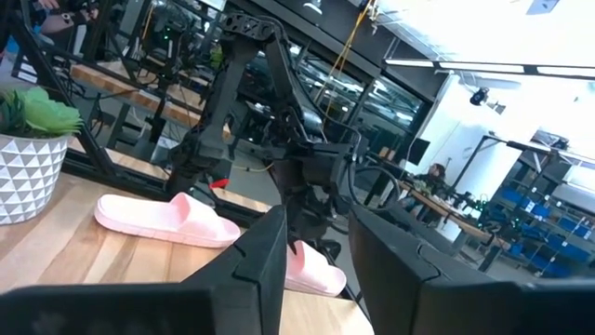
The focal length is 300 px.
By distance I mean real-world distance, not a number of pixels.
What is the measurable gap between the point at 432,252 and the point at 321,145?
1.282 ft

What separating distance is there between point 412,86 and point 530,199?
2349 millimetres

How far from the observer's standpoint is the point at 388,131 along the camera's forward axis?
15.617 feet

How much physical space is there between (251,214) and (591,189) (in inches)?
206.45

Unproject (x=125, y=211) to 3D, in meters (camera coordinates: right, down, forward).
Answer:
(-0.288, 0.079, 0.503)

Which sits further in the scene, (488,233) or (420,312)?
(488,233)

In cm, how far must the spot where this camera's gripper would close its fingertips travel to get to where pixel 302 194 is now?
38.4

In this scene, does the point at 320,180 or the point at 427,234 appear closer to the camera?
the point at 320,180

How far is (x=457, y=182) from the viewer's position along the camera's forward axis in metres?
4.14

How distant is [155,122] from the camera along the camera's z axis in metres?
1.56

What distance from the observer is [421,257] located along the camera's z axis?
0.226 ft

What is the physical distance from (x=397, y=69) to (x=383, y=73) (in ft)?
0.77

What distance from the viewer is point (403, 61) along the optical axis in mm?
4650

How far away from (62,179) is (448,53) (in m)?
5.08

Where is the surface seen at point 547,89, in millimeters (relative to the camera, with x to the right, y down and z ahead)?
(3543, -1058, 4226)

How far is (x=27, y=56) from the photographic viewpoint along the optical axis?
20.14 inches

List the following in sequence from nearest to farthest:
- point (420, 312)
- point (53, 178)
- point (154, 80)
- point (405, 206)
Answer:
point (420, 312)
point (53, 178)
point (154, 80)
point (405, 206)

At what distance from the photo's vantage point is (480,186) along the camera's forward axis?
411.1cm

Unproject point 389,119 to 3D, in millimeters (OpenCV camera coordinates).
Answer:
(1488, -727, 4869)

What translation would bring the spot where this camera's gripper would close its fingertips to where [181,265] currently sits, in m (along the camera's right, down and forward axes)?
(-0.194, 0.143, 0.371)

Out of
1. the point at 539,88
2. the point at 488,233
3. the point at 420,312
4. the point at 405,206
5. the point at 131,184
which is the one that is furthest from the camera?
the point at 539,88

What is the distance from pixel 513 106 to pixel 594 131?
3.232 feet

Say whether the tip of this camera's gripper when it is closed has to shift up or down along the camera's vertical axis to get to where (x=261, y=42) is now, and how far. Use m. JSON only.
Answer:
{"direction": "up", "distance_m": 0.248}

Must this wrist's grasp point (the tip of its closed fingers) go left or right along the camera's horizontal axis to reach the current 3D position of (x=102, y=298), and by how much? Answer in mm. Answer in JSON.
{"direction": "left", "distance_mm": 33}

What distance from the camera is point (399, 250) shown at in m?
0.07

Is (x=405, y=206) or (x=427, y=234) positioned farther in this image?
(x=405, y=206)

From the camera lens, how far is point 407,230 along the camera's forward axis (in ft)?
11.61
